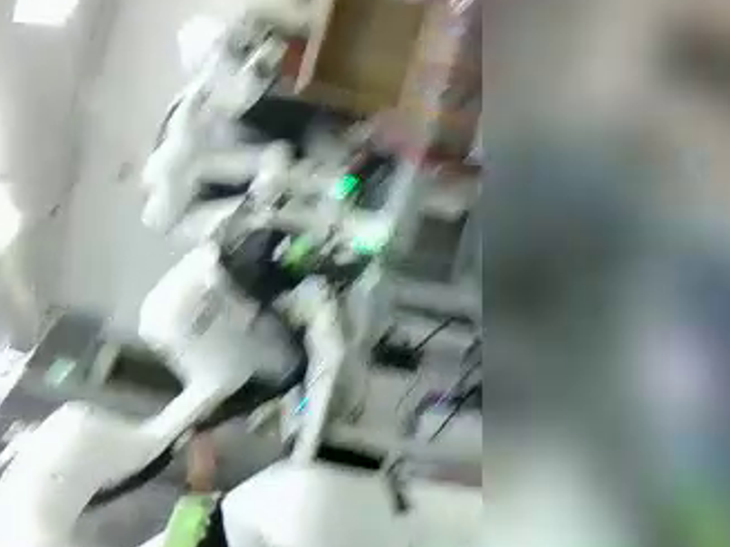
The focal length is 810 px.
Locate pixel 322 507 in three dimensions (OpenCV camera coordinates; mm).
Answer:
(-52, 273, 911)

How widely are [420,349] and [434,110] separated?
33.15 inches

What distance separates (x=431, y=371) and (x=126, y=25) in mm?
3880

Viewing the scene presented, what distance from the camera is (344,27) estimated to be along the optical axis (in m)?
2.482

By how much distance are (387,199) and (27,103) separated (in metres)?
2.730

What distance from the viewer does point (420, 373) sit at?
8.731 ft

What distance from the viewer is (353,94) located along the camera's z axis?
255.8cm

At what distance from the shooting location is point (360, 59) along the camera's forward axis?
2514 millimetres

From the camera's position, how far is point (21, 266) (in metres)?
4.793

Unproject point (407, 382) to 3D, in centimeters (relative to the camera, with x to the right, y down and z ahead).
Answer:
(13.9, 36.5, 266.6)

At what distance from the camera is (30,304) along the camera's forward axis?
514.9 cm

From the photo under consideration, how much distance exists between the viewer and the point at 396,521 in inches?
36.87

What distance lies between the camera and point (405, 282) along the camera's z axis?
2217 millimetres

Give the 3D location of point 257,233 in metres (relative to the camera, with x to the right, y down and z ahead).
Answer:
(-0.141, -0.053, 1.048)

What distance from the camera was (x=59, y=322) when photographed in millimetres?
5719
